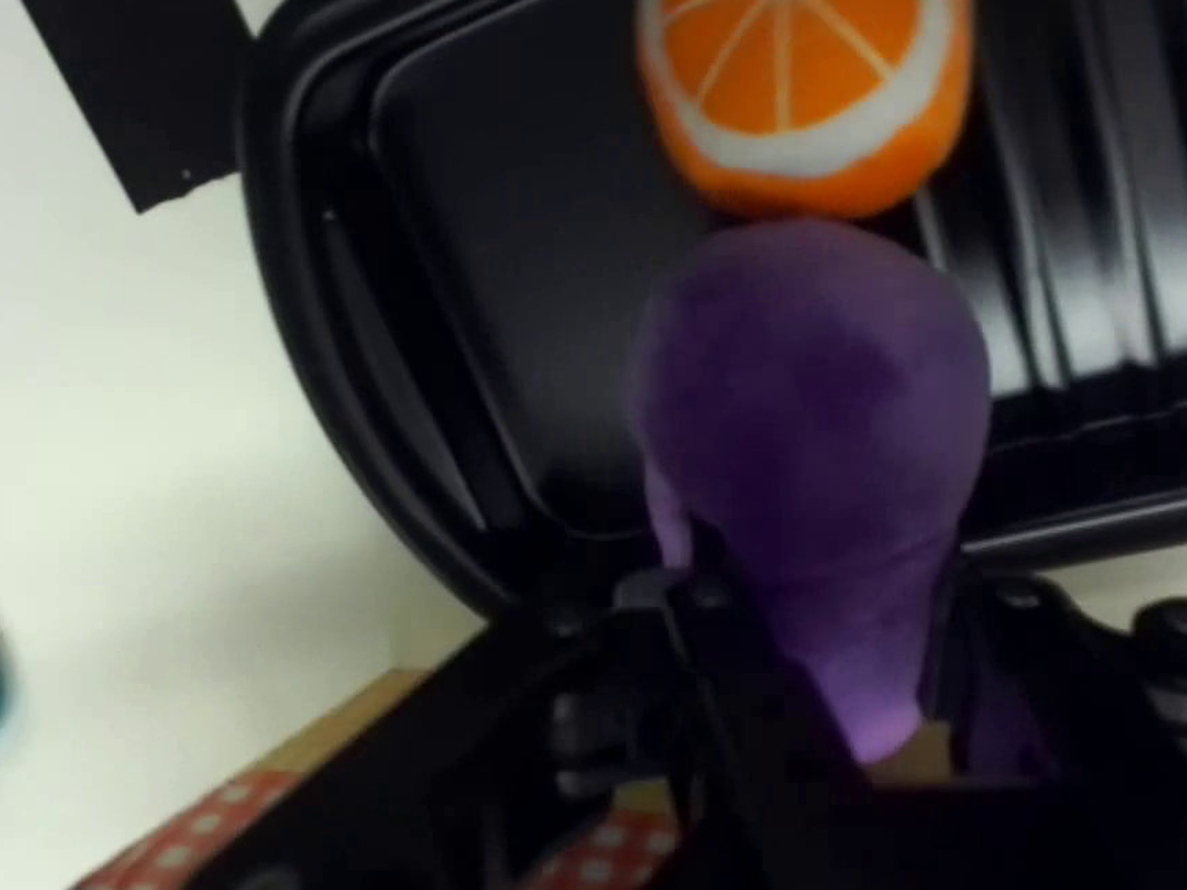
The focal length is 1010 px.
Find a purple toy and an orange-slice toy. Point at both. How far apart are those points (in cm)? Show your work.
Purple toy: pixel (816, 392), depth: about 13.9 cm
Orange-slice toy: pixel (807, 76), depth: about 14.9 cm
Difference across the image: about 4.7 cm
Depth difference = 14.9 - 13.9 = 1.0 cm
Straight-line distance = sqrt(difference across the image^2 + depth difference^2) = sqrt(4.7^2 + 1.0^2) = 4.8 cm
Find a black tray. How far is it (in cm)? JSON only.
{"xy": [540, 230], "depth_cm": 22.0}
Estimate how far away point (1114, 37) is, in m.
0.18
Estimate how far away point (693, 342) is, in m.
0.15
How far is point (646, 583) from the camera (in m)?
0.13
